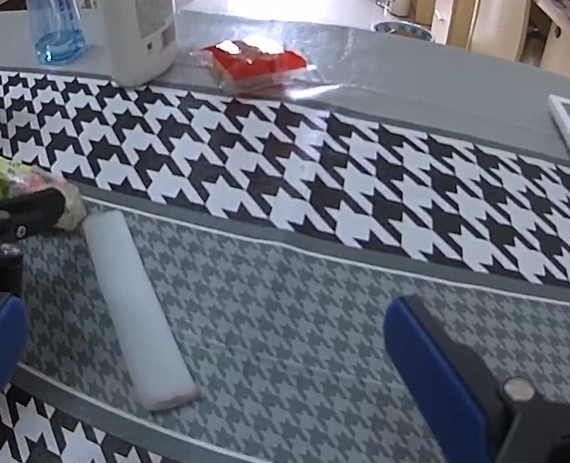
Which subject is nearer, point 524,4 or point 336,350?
point 336,350

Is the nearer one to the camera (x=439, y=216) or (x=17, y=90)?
(x=439, y=216)

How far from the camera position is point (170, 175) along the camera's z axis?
0.827ft

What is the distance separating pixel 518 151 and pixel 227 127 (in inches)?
8.59

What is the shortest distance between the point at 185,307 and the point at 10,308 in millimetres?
107

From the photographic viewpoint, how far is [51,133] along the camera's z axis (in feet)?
0.901

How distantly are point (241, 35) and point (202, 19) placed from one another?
6.4cm

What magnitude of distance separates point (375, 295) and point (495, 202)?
0.112m

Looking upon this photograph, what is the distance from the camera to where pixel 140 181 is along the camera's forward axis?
0.247m

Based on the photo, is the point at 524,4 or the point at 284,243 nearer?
the point at 284,243

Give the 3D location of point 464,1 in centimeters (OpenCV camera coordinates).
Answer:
(75.0, -85.7, 143.9)

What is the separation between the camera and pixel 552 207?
253 mm

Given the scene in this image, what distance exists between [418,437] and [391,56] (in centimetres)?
33.0

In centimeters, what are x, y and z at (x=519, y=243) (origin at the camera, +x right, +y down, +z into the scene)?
(14.0, 1.1, 23.1)

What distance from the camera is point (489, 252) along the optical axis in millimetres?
226

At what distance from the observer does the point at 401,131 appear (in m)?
0.296

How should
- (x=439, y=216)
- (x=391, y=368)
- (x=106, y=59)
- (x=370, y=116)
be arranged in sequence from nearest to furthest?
1. (x=391, y=368)
2. (x=439, y=216)
3. (x=370, y=116)
4. (x=106, y=59)

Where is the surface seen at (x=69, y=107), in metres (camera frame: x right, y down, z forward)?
(-0.167, -0.095, 0.298)

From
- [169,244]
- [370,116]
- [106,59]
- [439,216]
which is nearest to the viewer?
[169,244]

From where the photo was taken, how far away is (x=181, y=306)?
0.637 feet

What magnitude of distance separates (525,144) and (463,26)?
1.530 m

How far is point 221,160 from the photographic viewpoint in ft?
0.869

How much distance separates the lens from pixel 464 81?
35.6 centimetres
